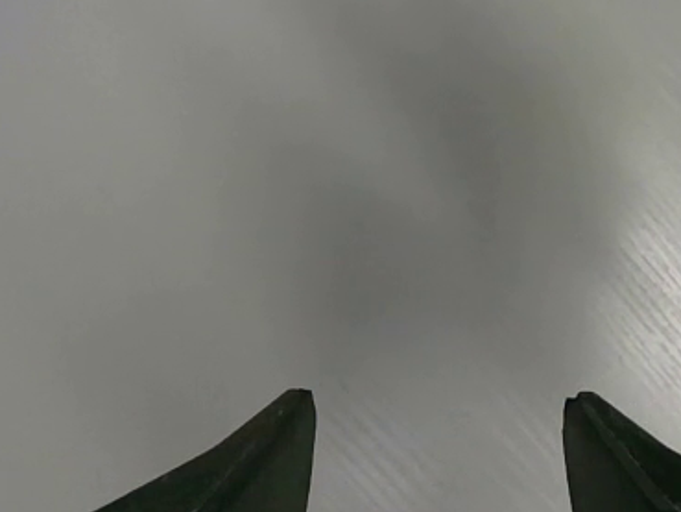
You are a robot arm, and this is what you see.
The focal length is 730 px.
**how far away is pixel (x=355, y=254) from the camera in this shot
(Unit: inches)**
9.5

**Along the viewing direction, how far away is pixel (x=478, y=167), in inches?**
9.0

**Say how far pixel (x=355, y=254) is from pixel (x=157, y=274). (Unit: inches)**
2.8

